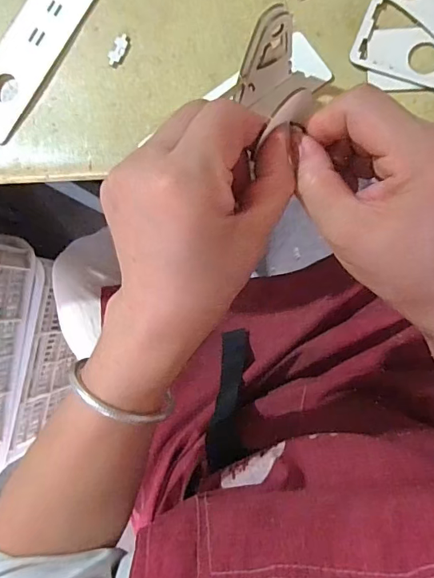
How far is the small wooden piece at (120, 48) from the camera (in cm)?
34.5
